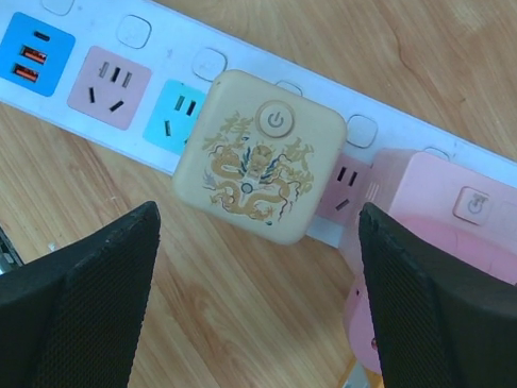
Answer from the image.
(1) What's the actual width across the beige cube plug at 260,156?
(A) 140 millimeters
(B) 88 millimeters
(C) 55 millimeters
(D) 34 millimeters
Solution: C
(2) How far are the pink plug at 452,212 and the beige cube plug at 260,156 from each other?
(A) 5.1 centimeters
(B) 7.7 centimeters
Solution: B
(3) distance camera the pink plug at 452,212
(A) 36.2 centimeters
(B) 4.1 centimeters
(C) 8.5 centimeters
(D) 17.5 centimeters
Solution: D
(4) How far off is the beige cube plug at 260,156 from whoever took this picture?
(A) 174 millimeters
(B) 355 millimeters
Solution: A
